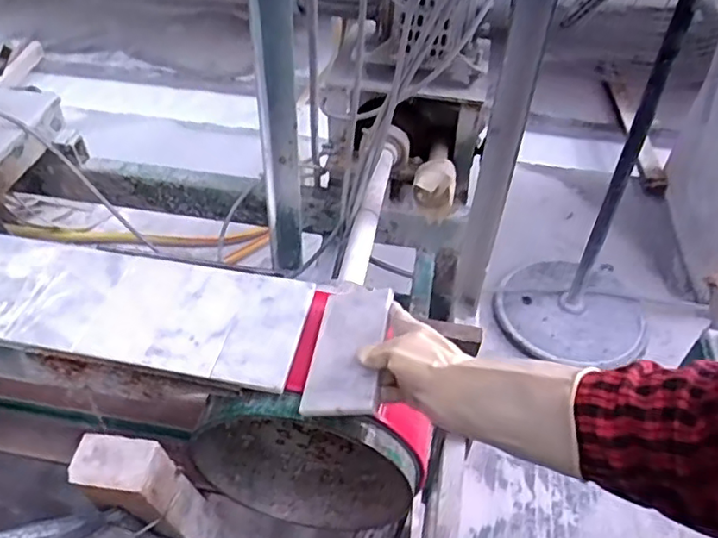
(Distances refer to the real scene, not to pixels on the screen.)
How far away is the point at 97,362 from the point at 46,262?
170mm

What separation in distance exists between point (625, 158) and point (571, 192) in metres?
0.71

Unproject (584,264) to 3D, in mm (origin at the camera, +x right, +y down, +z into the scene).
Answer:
(557, -12, 1506)

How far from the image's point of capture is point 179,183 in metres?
1.27

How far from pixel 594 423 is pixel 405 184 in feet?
2.77

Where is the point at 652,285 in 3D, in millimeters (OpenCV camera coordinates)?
(841, 48, 1747)

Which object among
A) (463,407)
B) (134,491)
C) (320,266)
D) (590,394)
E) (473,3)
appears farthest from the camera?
(320,266)

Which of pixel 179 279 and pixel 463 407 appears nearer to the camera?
pixel 463 407

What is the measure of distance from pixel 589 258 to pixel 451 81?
64.8cm

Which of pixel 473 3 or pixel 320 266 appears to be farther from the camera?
pixel 320 266

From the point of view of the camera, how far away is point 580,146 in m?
2.45

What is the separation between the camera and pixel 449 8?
99.2 centimetres

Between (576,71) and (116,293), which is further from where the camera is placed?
(576,71)

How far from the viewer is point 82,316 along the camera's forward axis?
2.128 ft

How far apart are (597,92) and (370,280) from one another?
1560 mm

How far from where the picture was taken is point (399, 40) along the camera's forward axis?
1.04 metres

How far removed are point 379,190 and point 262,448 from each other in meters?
0.48

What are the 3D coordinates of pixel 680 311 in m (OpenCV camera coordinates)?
(0.864, 0.114, 1.641)

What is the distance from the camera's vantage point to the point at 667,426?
382mm

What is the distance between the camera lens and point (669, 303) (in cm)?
167.6

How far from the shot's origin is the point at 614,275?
5.798 ft

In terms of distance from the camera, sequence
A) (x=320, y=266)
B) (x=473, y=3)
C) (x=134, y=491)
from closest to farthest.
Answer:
(x=134, y=491), (x=473, y=3), (x=320, y=266)

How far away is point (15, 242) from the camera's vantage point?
733 mm
